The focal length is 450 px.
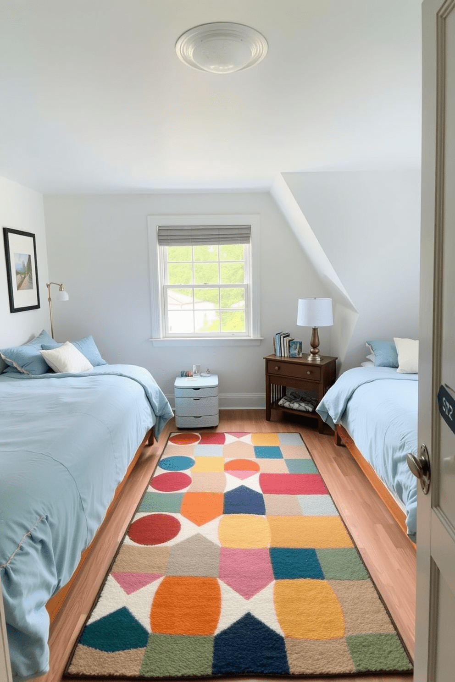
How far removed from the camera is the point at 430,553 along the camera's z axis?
997mm

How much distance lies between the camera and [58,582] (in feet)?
5.76

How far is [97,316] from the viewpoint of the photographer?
4.82 metres

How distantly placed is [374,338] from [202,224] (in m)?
2.07

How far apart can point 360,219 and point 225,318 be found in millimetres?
1787

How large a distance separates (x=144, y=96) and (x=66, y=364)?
229cm

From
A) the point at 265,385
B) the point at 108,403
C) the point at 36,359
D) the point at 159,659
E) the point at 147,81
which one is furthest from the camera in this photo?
the point at 265,385

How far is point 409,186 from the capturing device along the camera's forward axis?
3.70 m

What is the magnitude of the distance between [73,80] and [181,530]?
2.36 metres

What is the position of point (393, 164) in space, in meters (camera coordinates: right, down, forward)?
(1.27, -1.35, 3.49)

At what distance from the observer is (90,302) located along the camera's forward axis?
4809mm

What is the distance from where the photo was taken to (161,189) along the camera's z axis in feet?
14.6

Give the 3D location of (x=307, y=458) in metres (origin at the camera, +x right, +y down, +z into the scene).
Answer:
(0.65, 0.94, 3.65)

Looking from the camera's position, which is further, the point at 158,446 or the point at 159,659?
the point at 158,446

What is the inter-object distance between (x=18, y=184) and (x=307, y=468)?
353cm

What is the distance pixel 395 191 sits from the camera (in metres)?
3.71

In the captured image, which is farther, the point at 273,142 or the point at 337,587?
the point at 273,142

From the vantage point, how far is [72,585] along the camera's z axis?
2174mm

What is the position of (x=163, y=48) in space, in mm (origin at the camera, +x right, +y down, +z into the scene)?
(-251, -1138, 1768)

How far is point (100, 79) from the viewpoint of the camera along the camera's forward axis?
1.99 m

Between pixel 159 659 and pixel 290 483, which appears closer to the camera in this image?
pixel 159 659

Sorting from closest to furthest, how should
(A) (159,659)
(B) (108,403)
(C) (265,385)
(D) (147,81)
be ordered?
1. (A) (159,659)
2. (D) (147,81)
3. (B) (108,403)
4. (C) (265,385)

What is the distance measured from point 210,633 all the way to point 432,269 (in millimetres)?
1700
